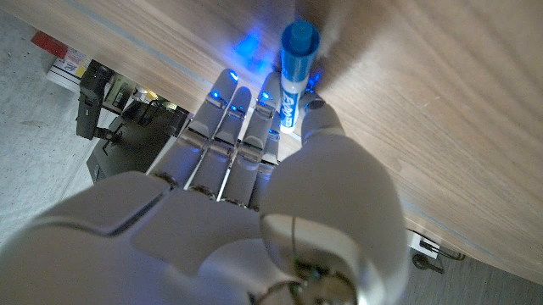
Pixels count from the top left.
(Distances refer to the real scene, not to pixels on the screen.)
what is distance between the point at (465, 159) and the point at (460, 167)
1.6 cm
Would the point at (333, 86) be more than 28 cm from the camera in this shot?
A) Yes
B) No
B
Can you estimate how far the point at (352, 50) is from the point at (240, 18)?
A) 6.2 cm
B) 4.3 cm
A
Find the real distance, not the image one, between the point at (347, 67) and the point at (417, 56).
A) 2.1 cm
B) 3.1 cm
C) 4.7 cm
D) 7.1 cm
B
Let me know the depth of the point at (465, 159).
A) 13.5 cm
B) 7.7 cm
A
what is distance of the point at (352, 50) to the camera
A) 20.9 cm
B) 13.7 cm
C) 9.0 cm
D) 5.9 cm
C
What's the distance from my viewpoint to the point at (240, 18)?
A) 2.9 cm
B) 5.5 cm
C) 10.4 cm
C
